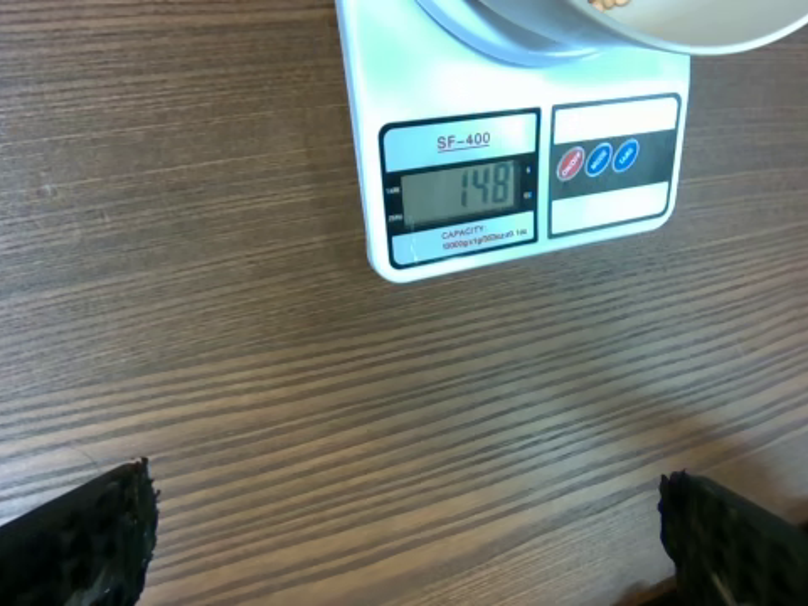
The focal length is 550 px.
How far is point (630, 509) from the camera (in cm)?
32.3
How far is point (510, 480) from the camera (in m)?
0.284
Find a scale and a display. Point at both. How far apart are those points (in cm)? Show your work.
Scale: pixel (519, 127), depth ≈ 21.3 cm
Display: pixel (448, 194), depth ≈ 21.2 cm
Difference across the image ≈ 3.8 cm
Depth difference = 21.3 − 21.2 = 0.1 cm
Total distance = √(difference across the image² + depth difference²) = √(3.8² + 0.1²) = 3.8 cm
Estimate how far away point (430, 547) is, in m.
0.275
